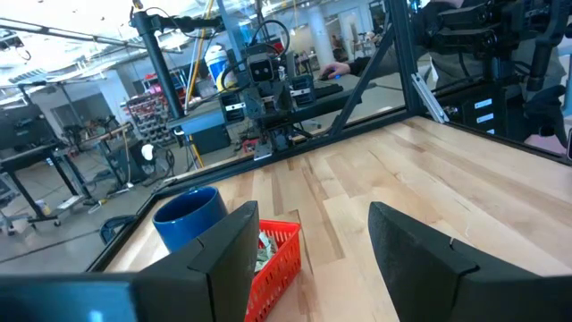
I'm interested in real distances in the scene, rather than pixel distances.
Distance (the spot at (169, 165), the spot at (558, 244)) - 347.2 centimetres.
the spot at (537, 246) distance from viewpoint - 29.7 centimetres.
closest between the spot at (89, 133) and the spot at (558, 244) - The spot at (558, 244).
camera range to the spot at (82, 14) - 319.0 centimetres.
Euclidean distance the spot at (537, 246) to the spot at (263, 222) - 30.7 centimetres.
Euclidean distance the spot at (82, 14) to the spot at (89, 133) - 135.4 centimetres.
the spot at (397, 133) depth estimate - 65.1 centimetres.
